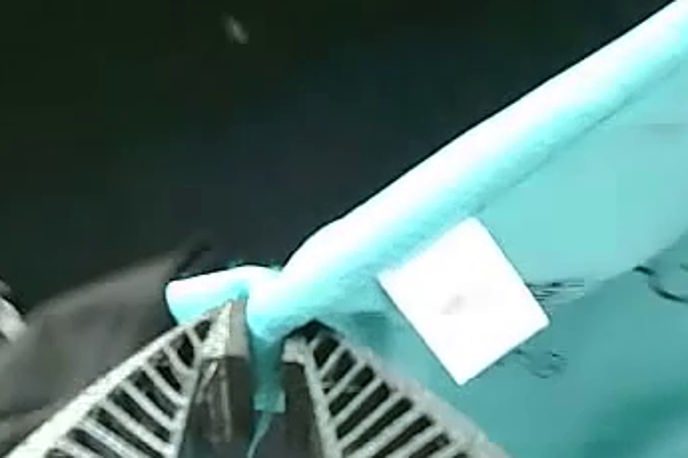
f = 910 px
Input: How far away from the viewer does the white label sit, in cm? Just the number.
Output: 12.9
Input: How much is the width of the white label, in cm? Just the number.
Output: 1.6
